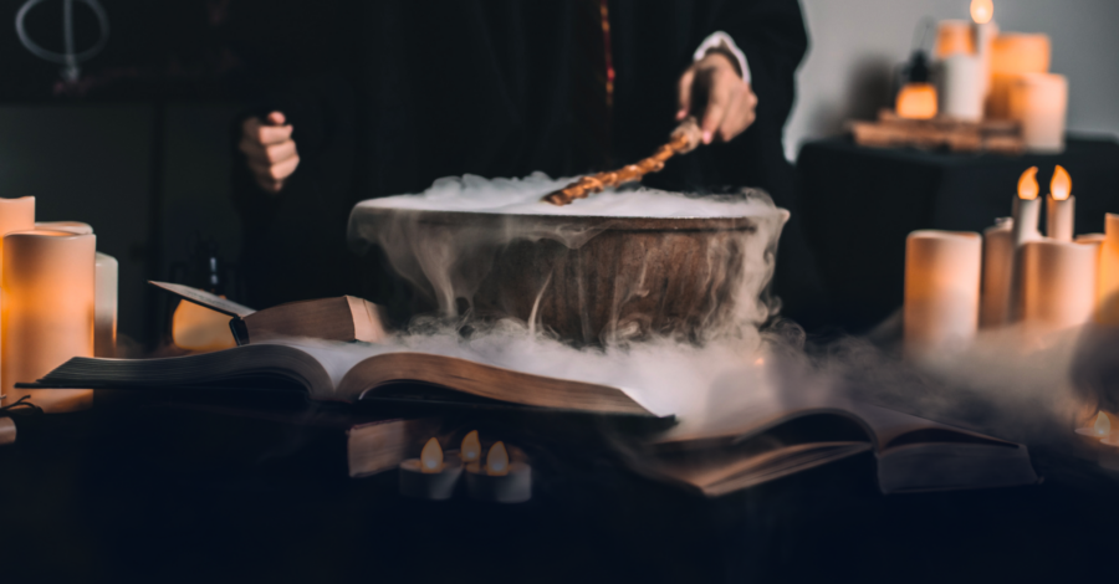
Measured across, the white pillar candle near (941, 288) comes to 0.063 metres.
Measured across, the tall candle near (1023, 234) comes to 0.023 metres.
Looking through the camera, the white pillar candle near (941, 288) is about 0.770 metres away.
The wooden wand near (633, 170) lies at a distance from the white pillar candle near (941, 288) of about 0.291 metres.
The object referred to as the white pillar candle near (941, 288) is roughly 0.102 metres long.
